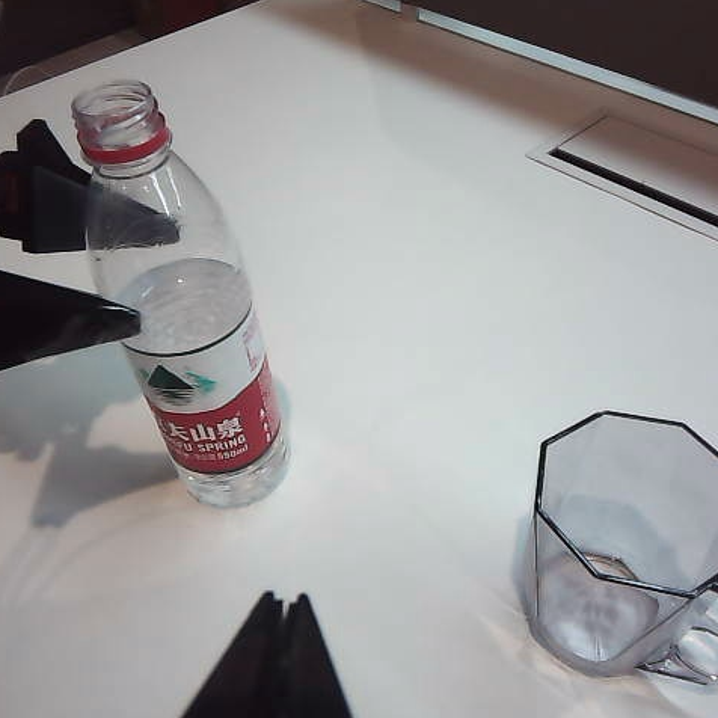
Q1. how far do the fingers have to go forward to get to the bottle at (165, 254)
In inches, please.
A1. around 6.9 in

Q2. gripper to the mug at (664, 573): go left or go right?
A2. right

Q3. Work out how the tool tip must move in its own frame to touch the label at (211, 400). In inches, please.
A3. left: 2.3 in, down: 3.7 in, forward: 7.4 in

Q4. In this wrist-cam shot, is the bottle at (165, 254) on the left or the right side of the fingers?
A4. left

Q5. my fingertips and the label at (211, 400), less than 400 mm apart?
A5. yes

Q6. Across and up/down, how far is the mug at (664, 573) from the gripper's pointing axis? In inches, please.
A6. right: 5.8 in, down: 6.6 in

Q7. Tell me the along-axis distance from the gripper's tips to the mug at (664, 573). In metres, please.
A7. around 0.158 m

